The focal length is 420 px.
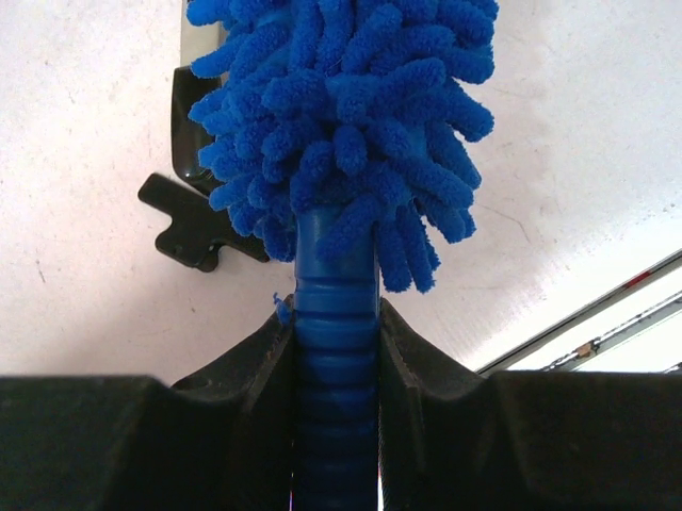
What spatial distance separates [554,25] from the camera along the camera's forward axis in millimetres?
217

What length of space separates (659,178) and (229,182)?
0.683ft

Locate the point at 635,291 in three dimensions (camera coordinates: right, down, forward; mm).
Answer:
(149, 18, 210)

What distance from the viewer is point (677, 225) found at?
0.20 m

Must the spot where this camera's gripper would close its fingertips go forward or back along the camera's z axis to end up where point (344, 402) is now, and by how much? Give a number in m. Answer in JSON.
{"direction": "back", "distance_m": 0.035}

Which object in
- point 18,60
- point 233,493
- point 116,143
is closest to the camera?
point 233,493

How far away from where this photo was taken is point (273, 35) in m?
0.11

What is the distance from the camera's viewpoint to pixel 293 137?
0.11 m

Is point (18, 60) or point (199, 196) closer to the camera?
point (199, 196)

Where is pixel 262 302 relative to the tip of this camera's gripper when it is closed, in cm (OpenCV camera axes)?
(-4.7, 1.2, 11.3)

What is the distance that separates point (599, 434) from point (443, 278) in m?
0.21

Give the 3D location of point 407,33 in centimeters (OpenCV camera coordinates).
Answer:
(1.7, -5.6, 10.6)

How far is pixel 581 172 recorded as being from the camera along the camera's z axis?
21.5 cm

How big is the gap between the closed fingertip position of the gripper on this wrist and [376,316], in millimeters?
30

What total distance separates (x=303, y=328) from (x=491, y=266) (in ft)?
0.47

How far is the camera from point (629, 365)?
21.2 cm

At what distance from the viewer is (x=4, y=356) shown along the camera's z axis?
1.046ft

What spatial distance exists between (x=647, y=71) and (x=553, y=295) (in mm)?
120

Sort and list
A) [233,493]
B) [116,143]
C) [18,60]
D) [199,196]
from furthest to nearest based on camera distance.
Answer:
[18,60] > [116,143] > [199,196] > [233,493]

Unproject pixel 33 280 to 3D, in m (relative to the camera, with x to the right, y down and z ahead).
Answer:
(-0.230, 0.019, 0.310)

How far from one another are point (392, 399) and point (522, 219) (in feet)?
0.55

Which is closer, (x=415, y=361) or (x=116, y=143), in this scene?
(x=415, y=361)

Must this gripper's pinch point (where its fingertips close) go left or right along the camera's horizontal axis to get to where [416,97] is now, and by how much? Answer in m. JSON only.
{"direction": "right", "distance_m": 0.021}

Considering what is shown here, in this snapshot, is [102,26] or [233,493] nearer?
[233,493]

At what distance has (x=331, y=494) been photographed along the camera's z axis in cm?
11.4

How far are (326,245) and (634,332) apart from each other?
18.7 cm

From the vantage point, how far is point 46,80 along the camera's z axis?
304 mm
